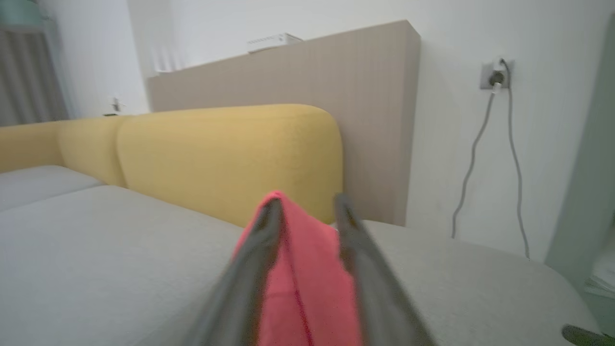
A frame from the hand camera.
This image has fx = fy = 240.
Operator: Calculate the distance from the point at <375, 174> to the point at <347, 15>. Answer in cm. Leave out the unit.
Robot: 68.4
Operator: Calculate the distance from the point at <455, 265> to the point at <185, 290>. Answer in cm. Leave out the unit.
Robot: 53.7
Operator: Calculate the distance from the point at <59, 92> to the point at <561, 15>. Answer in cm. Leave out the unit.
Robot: 386.0
